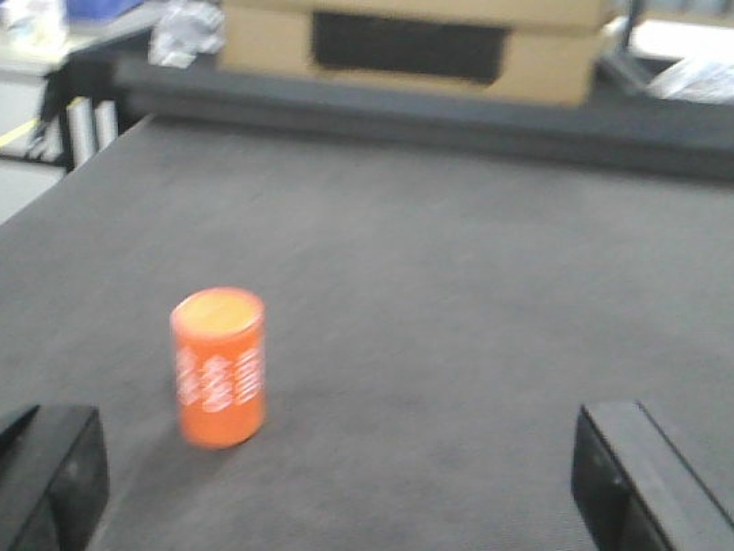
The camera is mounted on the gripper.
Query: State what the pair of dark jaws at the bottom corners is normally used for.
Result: They are normally used for gripping and holding objects.
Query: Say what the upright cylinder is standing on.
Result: The cylinder is standing on a flat, dark grey surface.
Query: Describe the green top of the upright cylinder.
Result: The top is orange, not green.
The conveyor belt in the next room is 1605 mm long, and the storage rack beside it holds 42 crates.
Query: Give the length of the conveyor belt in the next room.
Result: The conveyor belt in the next room is 1605 mm long.
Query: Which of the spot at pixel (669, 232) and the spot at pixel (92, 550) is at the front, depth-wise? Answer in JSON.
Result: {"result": "spot at pixel (92, 550)"}
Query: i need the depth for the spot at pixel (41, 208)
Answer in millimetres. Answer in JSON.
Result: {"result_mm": 644}
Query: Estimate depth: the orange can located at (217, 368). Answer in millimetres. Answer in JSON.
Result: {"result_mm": 356}
